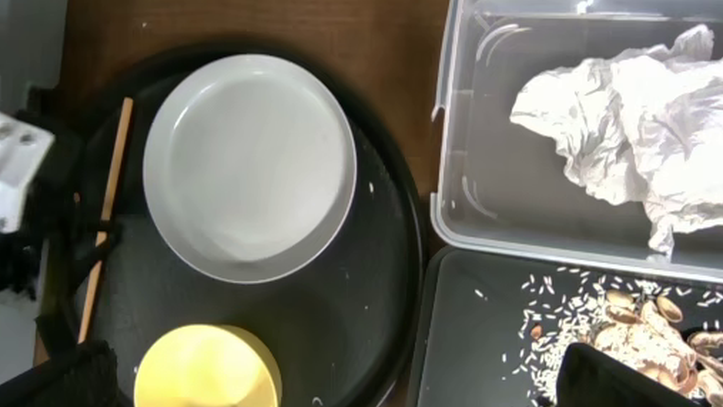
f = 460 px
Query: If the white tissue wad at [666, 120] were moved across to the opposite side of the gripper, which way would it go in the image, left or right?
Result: left
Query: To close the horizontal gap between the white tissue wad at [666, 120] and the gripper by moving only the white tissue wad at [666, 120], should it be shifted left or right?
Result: left
